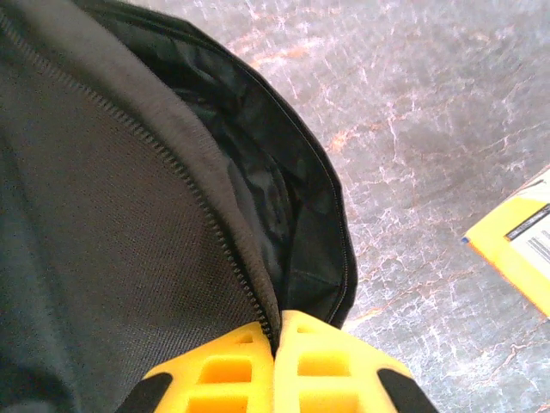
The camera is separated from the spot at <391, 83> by 353 millimetres.
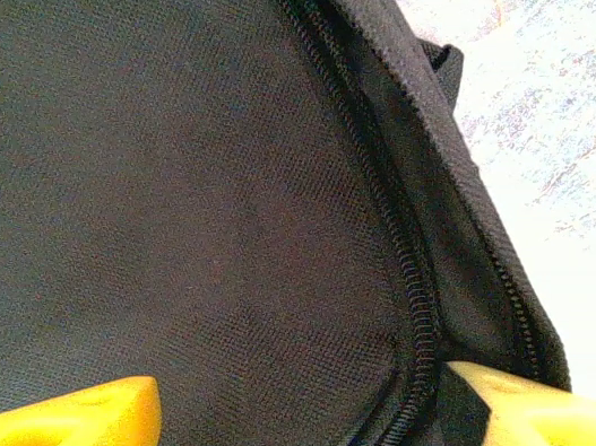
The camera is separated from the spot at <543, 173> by 167 millimetres.
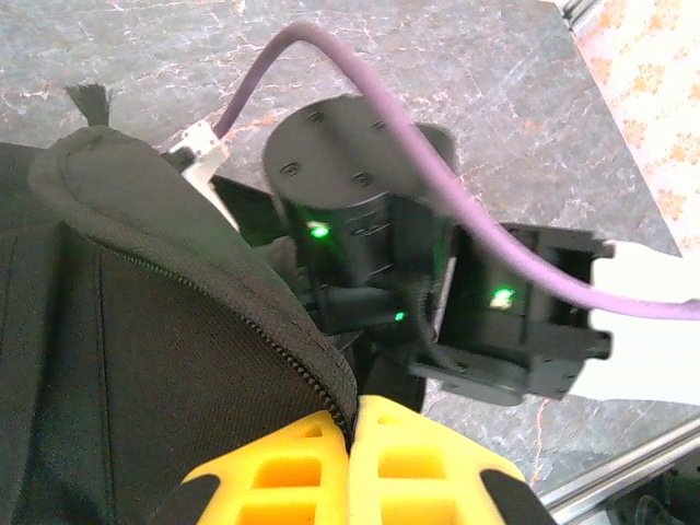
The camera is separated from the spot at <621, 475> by 476 millimetres.
